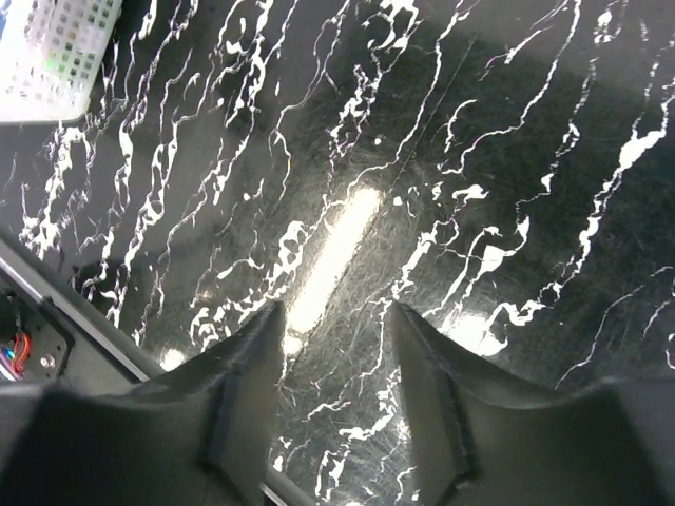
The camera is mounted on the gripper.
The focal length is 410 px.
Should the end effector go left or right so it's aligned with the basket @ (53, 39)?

From what I can see, left.

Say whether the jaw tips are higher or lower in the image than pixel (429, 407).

The jaw tips are higher in the image.

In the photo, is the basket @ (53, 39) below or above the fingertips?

The basket @ (53, 39) appears above the fingertips in the photo.

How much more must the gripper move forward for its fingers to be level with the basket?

That'd be 0.291 meters.

